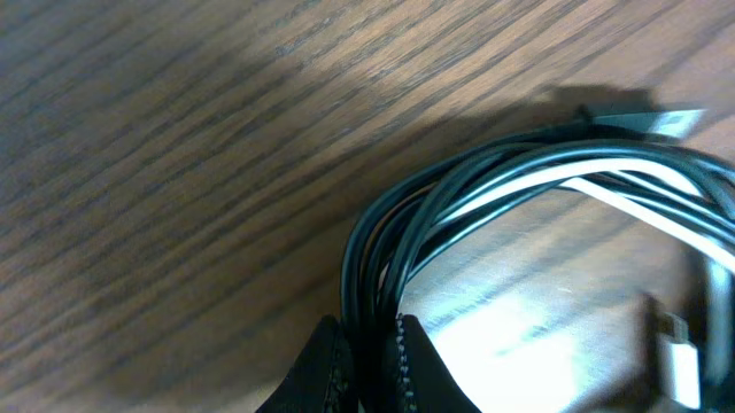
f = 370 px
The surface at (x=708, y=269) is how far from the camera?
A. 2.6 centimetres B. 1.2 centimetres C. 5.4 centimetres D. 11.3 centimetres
D
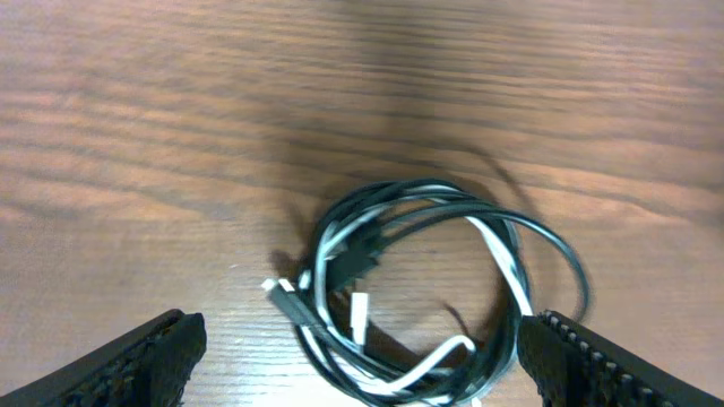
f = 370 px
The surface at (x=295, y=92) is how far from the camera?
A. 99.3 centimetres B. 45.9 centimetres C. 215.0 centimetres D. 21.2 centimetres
D
